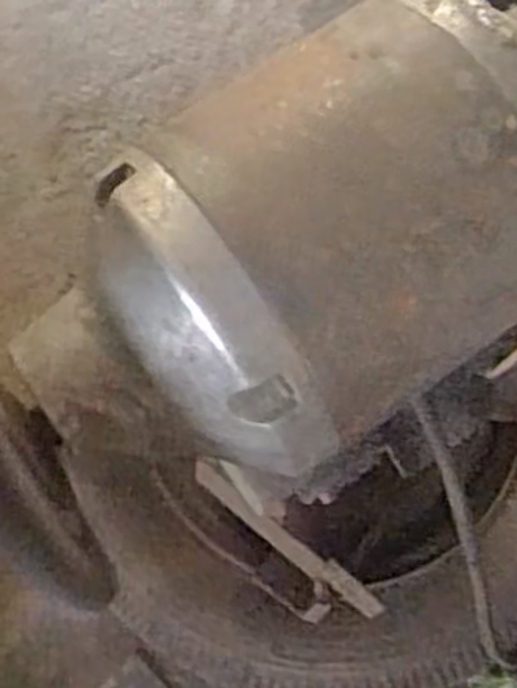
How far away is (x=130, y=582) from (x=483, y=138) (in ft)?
1.836

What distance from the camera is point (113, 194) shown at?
0.376 meters

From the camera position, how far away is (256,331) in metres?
0.354

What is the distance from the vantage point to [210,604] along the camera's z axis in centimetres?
80.5

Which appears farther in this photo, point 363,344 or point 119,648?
point 119,648

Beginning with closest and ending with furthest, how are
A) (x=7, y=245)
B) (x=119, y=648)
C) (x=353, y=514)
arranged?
(x=353, y=514), (x=119, y=648), (x=7, y=245)

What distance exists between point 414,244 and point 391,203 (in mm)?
18

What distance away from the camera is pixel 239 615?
0.800 metres

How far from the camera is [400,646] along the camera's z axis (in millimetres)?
786

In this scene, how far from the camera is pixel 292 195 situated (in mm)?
353

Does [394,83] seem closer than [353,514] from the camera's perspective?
Yes

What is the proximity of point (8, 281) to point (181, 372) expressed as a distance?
681mm

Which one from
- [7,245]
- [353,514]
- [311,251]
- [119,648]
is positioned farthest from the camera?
[7,245]

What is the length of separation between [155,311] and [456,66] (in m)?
0.150

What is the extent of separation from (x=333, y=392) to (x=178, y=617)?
1.588ft

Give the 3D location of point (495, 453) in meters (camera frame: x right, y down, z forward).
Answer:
(0.199, 0.091, 0.819)

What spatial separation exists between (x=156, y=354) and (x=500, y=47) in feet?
0.588

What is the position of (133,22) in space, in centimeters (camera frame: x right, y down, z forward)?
(-14.1, -36.2, 107.0)

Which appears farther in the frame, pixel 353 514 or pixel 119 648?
pixel 119 648

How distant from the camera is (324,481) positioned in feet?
1.825

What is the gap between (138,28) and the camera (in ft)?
3.509

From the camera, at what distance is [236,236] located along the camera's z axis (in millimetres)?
350

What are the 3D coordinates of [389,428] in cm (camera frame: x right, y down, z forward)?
(7.5, 4.7, 55.5)
